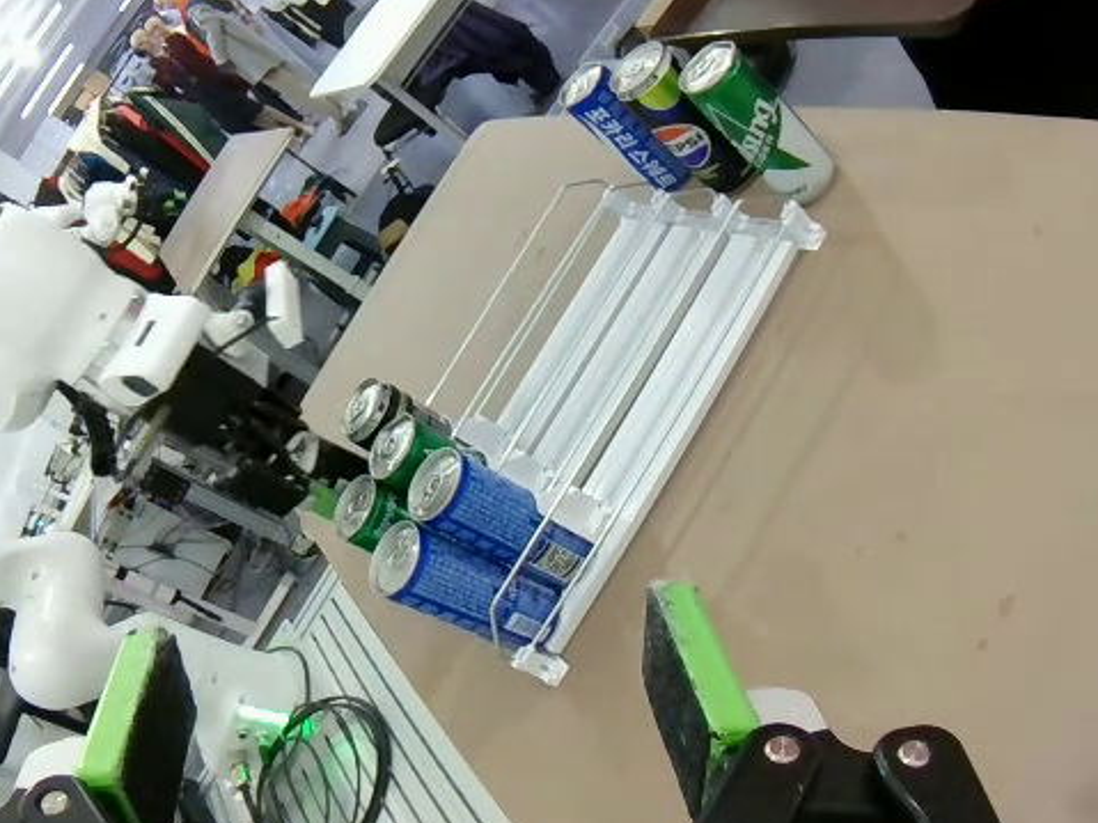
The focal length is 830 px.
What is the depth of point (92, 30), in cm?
430.8
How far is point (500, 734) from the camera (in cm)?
57.6
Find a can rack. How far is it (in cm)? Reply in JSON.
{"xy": [615, 365], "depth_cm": 67.0}
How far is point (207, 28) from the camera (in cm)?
450.7
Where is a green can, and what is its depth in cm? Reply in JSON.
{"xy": [370, 510], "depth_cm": 58.1}
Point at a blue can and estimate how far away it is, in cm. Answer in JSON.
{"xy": [590, 97], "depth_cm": 66.6}
